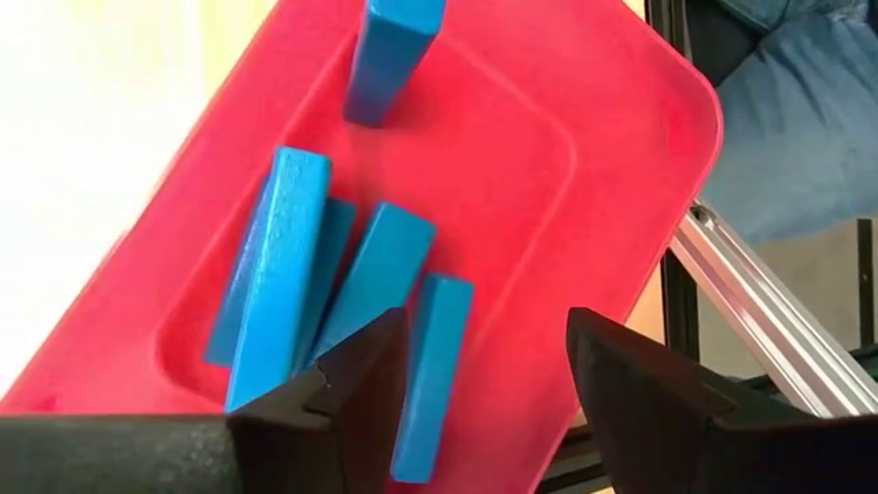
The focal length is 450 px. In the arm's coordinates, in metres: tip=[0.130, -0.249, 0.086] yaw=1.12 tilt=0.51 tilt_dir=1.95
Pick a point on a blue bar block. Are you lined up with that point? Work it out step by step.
Blue bar block: at (446, 295)
Spot straight below the gripper: (419, 307)
Error right in the image ~ 0.010 m
Error up in the image ~ 0.005 m
Image right, in the arm's axes = (cos(yaw), sin(yaw)) = (cos(1.12), sin(1.12)) = (0.436, 0.900)
Image up, in the arm's axes = (-sin(yaw), cos(yaw)) = (-0.900, 0.436)
Move = error right * image right + error up * image up = 0.010 * (0.436, 0.900) + 0.005 * (-0.900, 0.436) = (0.000, 0.011) m
Goal = tip + move = (0.130, -0.249) + (0.000, 0.011) = (0.130, -0.238) m
Distance to move = sqrt(0.000**2 + 0.011**2) = 0.011 m
Lined up (within 0.02 m)? 0.011 < 0.02, so yes
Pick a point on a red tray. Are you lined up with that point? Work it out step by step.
Red tray: at (543, 148)
Spot straight below the gripper: (419, 307)
Error right in the image ~ 0.061 m
Error up in the image ~ 0.066 m
Image right, in the arm's axes = (cos(yaw), sin(yaw)) = (cos(1.12), sin(1.12)) = (0.436, 0.900)
Image up, in the arm's axes = (-sin(yaw), cos(yaw)) = (-0.900, 0.436)
Move = error right * image right + error up * image up = 0.061 * (0.436, 0.900) + 0.066 * (-0.900, 0.436) = (-0.033, 0.084) m
Goal = tip + move = (0.130, -0.249) + (-0.033, 0.084) = (0.097, -0.165) m
Distance to move = sqrt((-0.033)**2 + 0.084**2) = 0.090 m
Lined up (within 0.02 m)? 0.090 >= 0.02, so no
